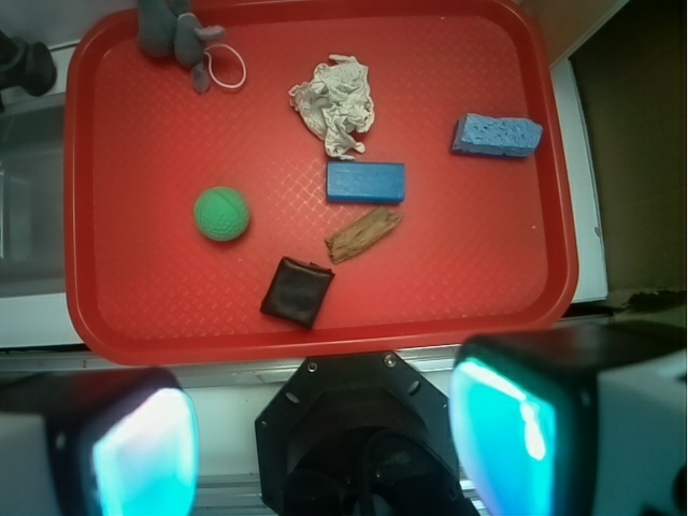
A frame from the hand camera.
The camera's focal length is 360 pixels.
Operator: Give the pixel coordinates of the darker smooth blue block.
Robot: x=367, y=181
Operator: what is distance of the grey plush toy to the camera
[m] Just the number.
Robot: 0.277
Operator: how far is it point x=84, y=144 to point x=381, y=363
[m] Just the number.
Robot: 0.302
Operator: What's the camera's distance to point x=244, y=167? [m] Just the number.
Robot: 0.291
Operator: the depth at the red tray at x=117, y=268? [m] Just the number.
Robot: 0.284
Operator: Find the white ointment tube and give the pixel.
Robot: no white ointment tube visible
